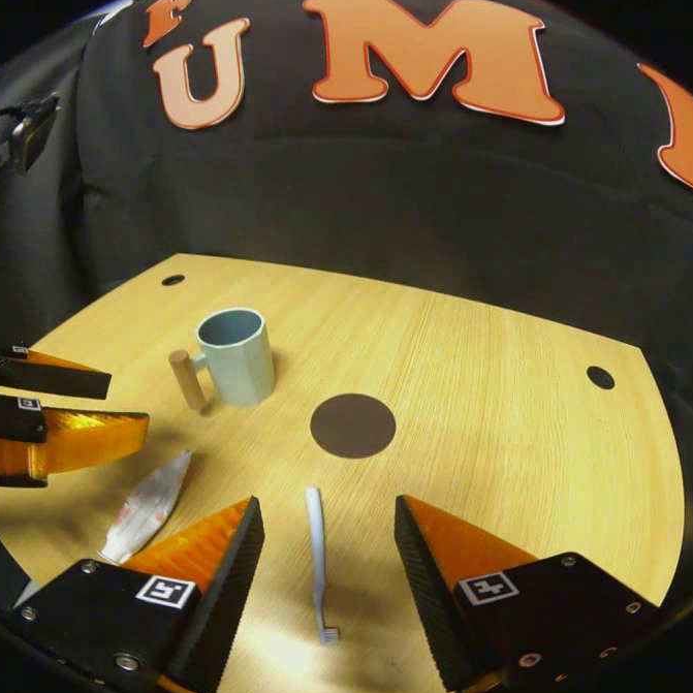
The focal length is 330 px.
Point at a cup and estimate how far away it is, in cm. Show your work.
Pixel: (234, 354)
Edges: (173, 371), (271, 351)
Apparent span = √((271 - 173)² + (371 - 351)²) = 100 px
True span ≈ 9.7 cm
Distance = focal length · true span / apparent span = 330 · 9.7 / 100 = 32.0 cm
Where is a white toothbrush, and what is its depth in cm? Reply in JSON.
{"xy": [313, 492], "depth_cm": 26.3}
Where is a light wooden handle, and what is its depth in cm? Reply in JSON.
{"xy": [180, 359], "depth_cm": 28.7}
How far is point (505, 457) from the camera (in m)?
0.282
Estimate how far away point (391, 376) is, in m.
0.377
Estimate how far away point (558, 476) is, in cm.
25.3
